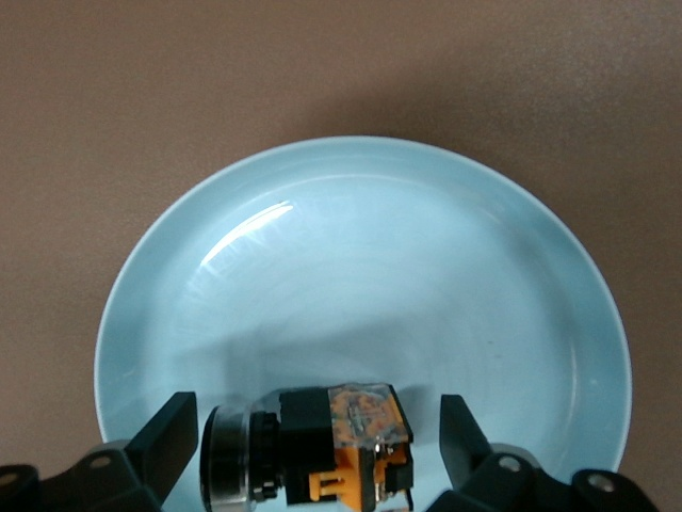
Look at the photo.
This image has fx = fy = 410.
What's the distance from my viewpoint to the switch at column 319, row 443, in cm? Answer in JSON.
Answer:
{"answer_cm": 12.9}
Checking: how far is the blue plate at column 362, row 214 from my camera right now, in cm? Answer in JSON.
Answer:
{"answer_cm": 14.3}
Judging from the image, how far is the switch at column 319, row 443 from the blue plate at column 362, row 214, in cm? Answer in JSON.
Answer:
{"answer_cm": 7.6}
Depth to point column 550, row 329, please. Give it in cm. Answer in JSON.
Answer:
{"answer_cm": 14.8}
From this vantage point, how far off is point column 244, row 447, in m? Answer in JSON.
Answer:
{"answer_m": 0.130}
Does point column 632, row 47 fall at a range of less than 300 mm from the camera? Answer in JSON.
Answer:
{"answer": true}
